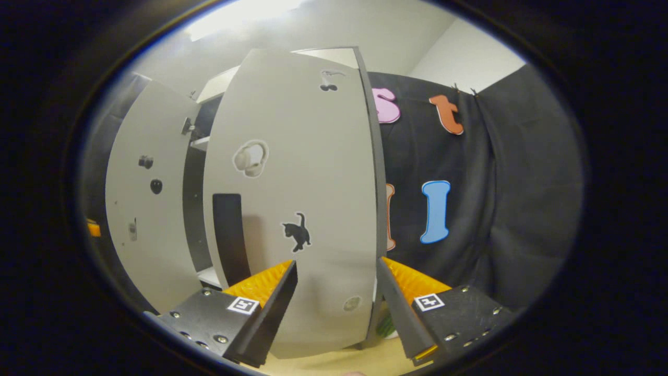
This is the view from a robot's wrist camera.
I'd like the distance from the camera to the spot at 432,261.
Roughly 65.9 centimeters

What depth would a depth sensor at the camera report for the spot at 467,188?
Roughly 64.4 centimeters

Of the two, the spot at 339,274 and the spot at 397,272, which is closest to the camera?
The spot at 397,272

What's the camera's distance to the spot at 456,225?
Roughly 65.0 centimeters

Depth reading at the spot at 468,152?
Roughly 64.3 centimeters

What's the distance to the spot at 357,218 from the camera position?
Roughly 26.9 centimeters

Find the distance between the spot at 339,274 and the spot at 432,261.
Roughly 66.4 centimeters

